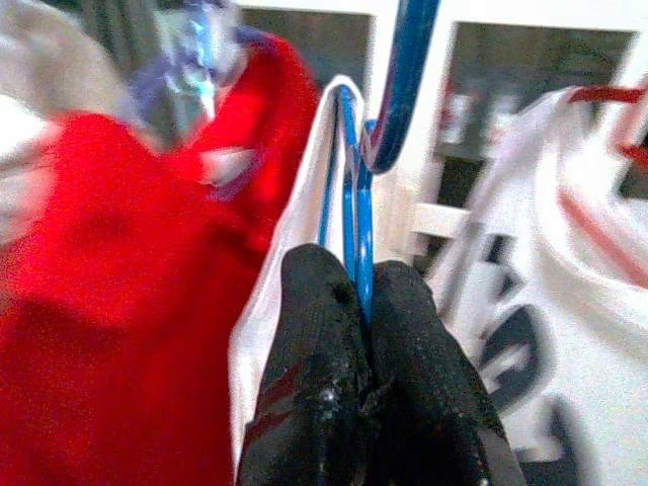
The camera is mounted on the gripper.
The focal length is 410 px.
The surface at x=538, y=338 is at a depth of 256 mm.
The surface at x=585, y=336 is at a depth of 234 mm.
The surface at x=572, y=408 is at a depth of 238 mm.
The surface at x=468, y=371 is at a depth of 64 mm.
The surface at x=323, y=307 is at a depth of 70 mm.
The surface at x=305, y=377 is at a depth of 59 mm.
